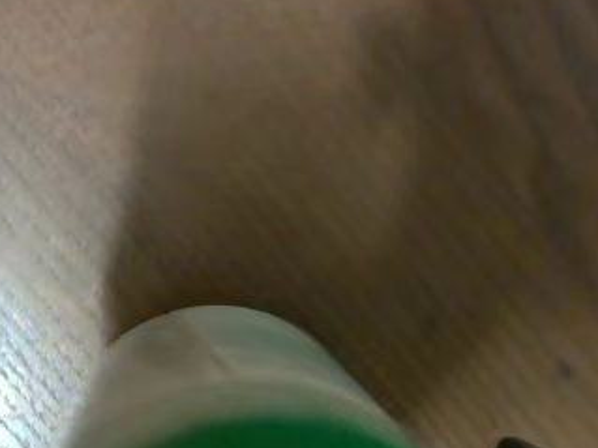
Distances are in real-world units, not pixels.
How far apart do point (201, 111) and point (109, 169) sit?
0.079 feet

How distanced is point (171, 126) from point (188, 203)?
0.057ft

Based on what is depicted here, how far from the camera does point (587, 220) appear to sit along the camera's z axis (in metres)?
0.16

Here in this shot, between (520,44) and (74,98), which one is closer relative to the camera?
(74,98)

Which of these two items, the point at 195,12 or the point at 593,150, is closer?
the point at 195,12

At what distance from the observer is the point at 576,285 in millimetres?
158

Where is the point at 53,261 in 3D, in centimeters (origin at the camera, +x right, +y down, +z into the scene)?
(-5.5, 0.8, 13.0)

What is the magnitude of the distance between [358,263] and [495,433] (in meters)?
0.06

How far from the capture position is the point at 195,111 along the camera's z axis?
0.442 ft

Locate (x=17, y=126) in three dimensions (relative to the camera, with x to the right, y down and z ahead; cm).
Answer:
(-6.1, -2.1, 12.7)

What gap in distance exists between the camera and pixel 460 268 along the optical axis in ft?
0.50

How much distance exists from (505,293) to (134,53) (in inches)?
4.07

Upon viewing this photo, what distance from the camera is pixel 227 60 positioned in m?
0.14

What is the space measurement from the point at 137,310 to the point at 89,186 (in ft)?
0.10

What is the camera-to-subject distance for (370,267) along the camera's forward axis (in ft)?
0.48

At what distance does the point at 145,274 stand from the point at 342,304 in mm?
46

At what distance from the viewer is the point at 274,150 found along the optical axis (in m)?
0.14

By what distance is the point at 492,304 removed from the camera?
0.503ft

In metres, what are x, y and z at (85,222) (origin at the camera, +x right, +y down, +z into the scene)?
(-0.048, -0.001, 0.131)

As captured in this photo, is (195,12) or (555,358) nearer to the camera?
(195,12)

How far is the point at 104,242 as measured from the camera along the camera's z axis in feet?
0.43
